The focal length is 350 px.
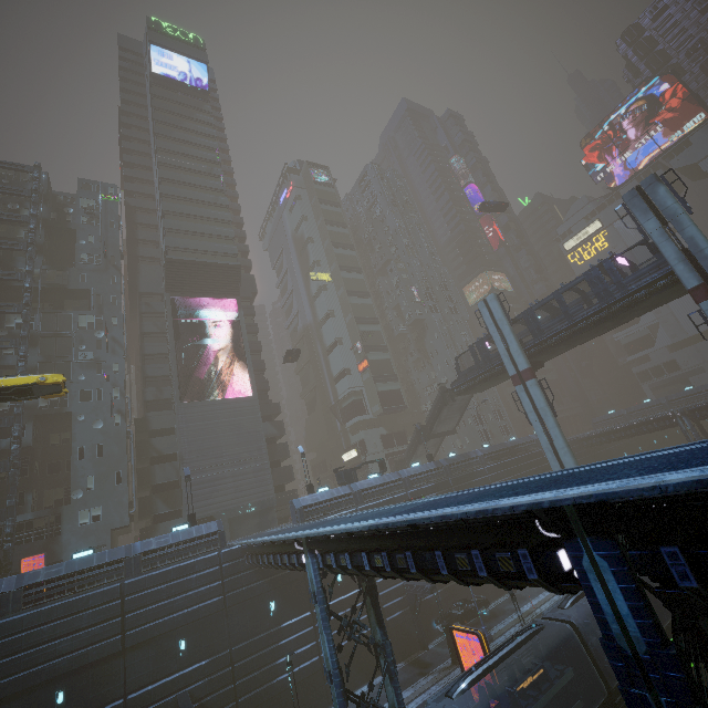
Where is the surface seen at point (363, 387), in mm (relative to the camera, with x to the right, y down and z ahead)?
(1684, 6043, 63406)

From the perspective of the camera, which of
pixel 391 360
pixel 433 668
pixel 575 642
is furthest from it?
pixel 391 360

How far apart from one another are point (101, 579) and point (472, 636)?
2832cm

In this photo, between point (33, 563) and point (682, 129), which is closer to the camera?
point (33, 563)

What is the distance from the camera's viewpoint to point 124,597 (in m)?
22.7

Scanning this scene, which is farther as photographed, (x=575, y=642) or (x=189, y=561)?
(x=189, y=561)

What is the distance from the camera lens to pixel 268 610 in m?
26.0

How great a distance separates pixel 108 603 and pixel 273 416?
28.0 metres

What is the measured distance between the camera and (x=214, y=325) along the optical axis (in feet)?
208

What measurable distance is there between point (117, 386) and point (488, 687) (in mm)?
41029

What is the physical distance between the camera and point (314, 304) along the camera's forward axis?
237 feet

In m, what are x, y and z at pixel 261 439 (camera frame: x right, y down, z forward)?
(-11.02, 10.22, 42.22)

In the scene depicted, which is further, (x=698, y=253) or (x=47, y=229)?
(x=47, y=229)

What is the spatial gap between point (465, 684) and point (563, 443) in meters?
20.9

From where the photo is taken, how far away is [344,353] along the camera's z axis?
64875mm

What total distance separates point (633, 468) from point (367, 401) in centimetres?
5593

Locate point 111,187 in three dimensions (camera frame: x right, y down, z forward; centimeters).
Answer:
(-3395, -2328, 4950)

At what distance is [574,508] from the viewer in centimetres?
643

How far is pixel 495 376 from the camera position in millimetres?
36438

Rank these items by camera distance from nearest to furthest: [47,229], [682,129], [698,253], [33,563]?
[698,253]
[33,563]
[47,229]
[682,129]

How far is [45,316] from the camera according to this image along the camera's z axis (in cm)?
3875

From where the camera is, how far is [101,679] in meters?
20.7

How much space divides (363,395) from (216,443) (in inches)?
1139
